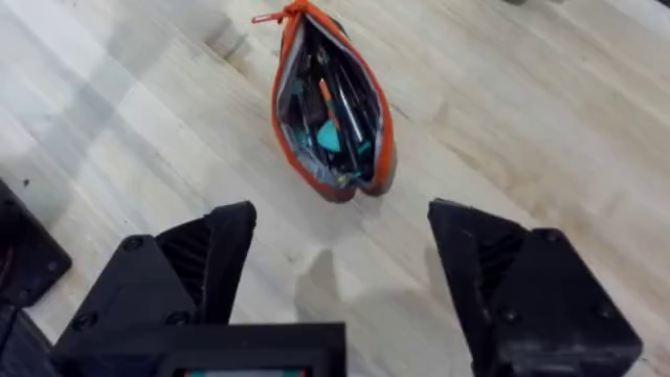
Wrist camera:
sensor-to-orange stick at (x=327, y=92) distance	16.5 inches.
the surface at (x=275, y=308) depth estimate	16.1 inches.
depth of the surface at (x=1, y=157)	18.2 inches.
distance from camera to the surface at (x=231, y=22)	19.3 inches.
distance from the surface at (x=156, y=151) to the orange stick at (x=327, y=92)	8.5 inches.
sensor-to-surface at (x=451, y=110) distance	17.6 inches.
